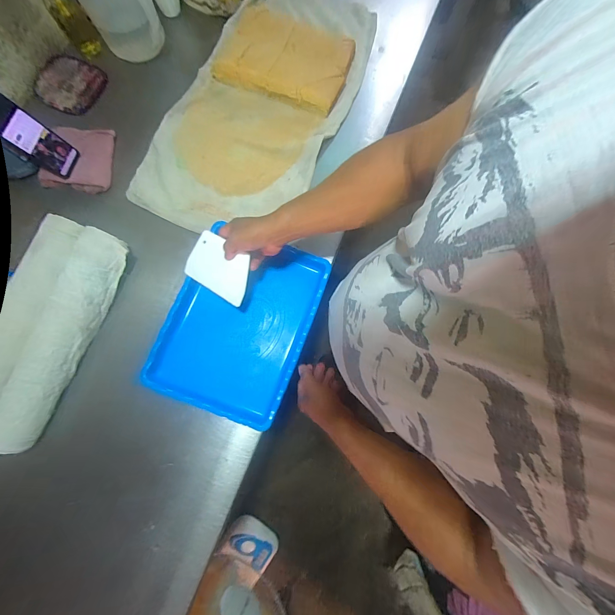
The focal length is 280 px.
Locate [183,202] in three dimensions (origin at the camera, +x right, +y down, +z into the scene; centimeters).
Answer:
(-29.6, -25.0, 67.0)

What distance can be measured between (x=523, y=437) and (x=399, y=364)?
0.392 ft

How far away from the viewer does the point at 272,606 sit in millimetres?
1130

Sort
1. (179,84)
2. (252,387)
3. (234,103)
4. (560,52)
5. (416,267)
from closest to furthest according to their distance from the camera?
(560,52) < (416,267) < (252,387) < (234,103) < (179,84)

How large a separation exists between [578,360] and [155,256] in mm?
720

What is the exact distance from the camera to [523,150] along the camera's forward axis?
0.180 m

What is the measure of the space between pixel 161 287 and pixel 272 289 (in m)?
0.256

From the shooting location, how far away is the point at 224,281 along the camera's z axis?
22.08 inches

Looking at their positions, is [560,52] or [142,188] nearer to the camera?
[560,52]

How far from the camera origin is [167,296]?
0.645 metres

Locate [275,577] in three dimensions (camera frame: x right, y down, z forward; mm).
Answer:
(-140, 1193, 1242)

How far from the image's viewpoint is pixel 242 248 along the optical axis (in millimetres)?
510

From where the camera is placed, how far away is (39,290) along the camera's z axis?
564 mm

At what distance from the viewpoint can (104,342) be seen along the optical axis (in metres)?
0.611

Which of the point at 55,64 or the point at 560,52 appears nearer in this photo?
the point at 560,52

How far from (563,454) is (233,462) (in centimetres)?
56.0

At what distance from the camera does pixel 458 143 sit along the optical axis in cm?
23.4

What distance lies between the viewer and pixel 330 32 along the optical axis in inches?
29.32

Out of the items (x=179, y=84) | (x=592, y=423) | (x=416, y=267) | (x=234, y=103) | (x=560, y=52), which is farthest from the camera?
(x=179, y=84)

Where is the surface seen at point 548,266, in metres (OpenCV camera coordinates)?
(0.140, -0.024, 0.163)

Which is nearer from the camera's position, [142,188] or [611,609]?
[611,609]

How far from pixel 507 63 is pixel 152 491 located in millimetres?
777

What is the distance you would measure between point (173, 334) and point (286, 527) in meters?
1.297
